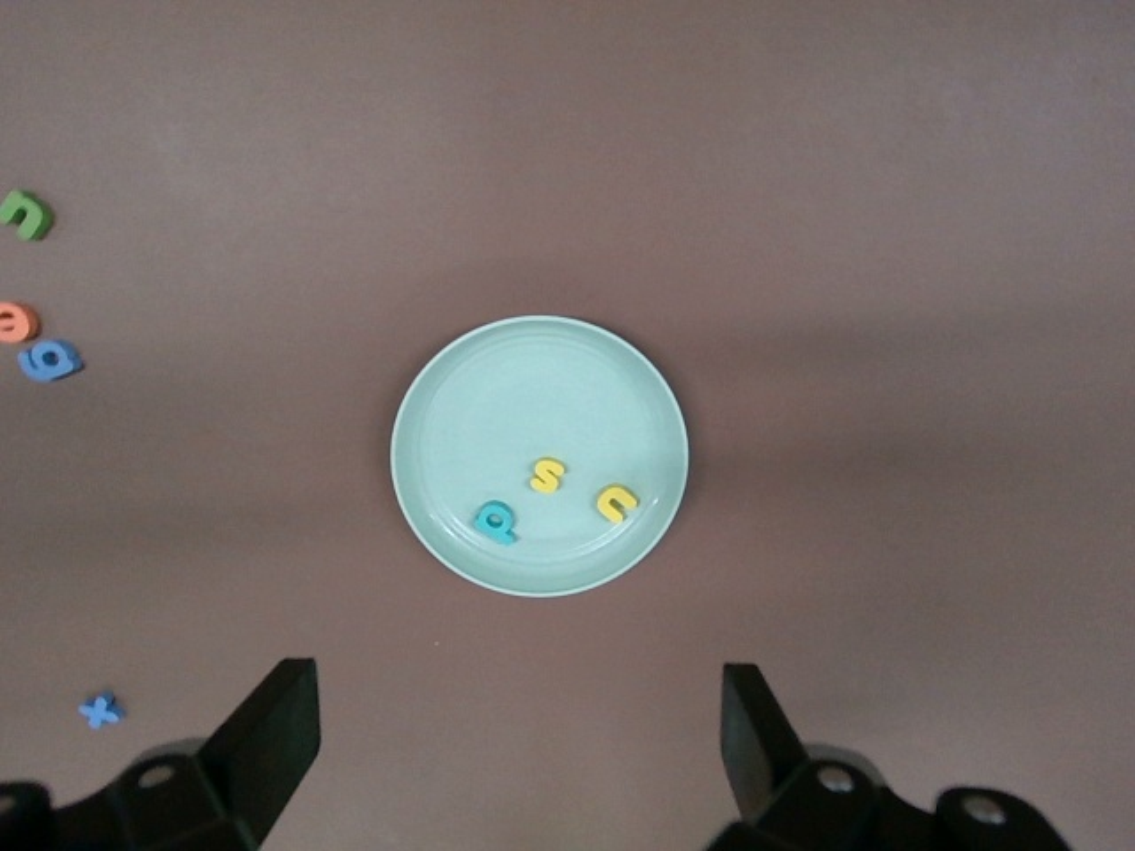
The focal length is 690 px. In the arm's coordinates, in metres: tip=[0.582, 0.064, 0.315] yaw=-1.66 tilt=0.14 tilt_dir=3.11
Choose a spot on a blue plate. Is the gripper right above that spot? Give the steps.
Blue plate: at (529, 389)
Going straight down, the gripper lands at: (547, 397)
Error right in the image ~ -0.012 m
Error up in the image ~ 0.006 m
Image right, in the arm's axes = (cos(yaw), sin(yaw)) = (cos(-1.66), sin(-1.66)) = (-0.089, -0.996)
Image up, in the arm's axes = (-sin(yaw), cos(yaw)) = (0.996, -0.089)
Move = error right * image right + error up * image up = -0.012 * (-0.089, -0.996) + 0.006 * (0.996, -0.089) = (0.007, 0.011) m
New position = tip + move = (0.582, 0.064) + (0.007, 0.011) = (0.589, 0.075) m
Distance to move = sqrt(0.007**2 + 0.011**2) = 0.013 m
Lined up (within 0.02 m)? 0.013 < 0.02, so yes
